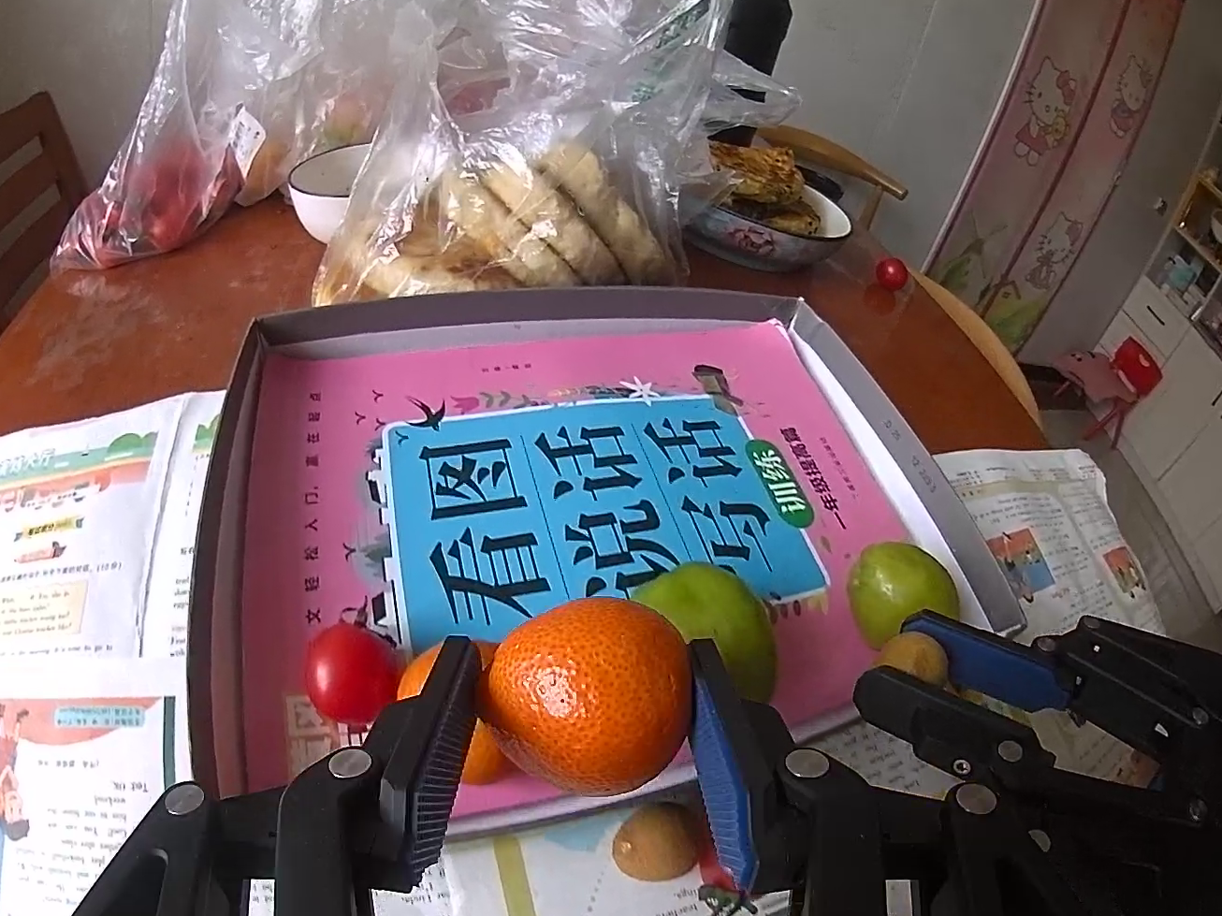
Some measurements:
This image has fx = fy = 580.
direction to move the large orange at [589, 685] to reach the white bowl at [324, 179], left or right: left
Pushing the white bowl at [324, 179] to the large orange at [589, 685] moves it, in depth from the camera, closer
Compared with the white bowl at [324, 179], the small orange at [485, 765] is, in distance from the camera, closer.
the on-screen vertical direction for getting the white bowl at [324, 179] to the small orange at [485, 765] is down
